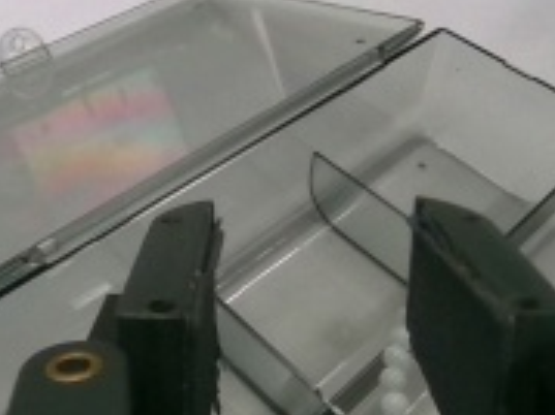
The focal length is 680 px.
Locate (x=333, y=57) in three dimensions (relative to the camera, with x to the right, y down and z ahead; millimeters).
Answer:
(23, -63, 283)

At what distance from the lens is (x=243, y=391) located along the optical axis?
0.586ft

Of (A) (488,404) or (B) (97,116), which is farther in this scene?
(B) (97,116)

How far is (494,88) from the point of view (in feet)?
0.730

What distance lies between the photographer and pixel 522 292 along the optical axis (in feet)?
0.259

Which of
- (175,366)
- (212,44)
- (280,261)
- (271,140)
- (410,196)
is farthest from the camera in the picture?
(212,44)

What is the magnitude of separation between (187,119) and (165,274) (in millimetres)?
176

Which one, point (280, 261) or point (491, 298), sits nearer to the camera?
point (491, 298)

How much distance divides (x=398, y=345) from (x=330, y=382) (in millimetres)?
24

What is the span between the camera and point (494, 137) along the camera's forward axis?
233 millimetres

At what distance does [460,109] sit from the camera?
0.776 ft

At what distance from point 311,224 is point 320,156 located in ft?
0.082

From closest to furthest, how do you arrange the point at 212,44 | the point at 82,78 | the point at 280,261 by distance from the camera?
the point at 280,261, the point at 82,78, the point at 212,44

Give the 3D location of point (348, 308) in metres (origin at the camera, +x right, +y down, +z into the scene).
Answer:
(0.021, 0.030, 0.200)

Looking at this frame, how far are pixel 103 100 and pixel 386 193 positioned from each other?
0.364 ft

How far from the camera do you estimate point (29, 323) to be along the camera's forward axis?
15.4cm

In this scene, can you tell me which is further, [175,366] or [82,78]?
[82,78]

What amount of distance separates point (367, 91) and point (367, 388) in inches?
3.56

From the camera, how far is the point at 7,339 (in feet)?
0.491

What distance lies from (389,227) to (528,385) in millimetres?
125

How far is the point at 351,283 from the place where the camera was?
20.7 cm

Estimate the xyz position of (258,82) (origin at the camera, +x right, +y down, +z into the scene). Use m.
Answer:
(-0.008, -0.050, 0.271)

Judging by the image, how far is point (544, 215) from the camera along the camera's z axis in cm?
21.3
